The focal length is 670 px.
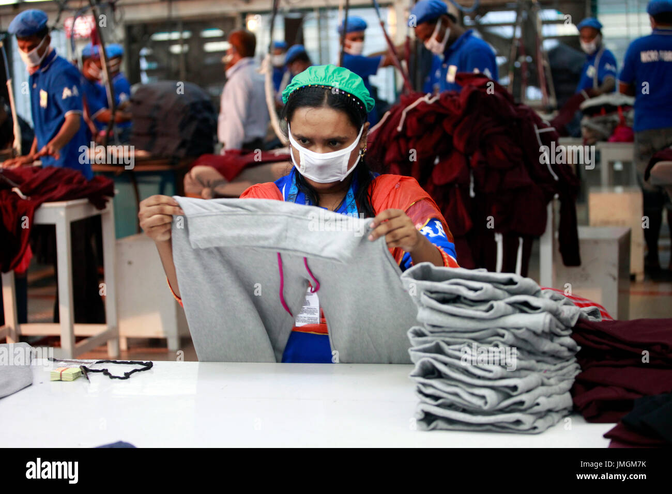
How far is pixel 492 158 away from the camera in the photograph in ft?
9.07

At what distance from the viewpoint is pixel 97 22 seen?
4.30 metres

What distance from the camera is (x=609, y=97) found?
587 centimetres

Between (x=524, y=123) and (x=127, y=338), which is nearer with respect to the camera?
(x=524, y=123)

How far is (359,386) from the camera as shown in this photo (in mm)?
1315

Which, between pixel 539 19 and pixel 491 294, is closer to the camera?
pixel 491 294

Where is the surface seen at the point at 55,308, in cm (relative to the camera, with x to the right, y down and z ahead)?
(-162, 36, 387)

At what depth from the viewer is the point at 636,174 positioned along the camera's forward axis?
499 centimetres

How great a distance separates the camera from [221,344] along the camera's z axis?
1.48 metres

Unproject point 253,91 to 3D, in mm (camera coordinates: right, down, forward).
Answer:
(-620, -1164, 5000)

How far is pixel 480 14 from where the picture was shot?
1026 cm

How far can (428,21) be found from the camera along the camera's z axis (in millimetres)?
3746

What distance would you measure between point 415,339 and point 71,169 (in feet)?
9.73

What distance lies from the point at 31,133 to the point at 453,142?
184 inches

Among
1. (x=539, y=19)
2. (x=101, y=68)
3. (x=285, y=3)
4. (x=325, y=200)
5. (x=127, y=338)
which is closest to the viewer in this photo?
(x=325, y=200)

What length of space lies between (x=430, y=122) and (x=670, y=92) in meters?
2.58

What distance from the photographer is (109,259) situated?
11.7ft

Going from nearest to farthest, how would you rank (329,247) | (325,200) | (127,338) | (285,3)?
(329,247) < (325,200) < (127,338) < (285,3)

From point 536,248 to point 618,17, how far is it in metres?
5.67

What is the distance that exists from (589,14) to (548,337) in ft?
32.9

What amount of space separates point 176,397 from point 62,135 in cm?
294

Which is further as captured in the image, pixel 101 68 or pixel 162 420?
pixel 101 68

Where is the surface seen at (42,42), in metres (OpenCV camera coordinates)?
(-1.67, -1.17, 3.82)
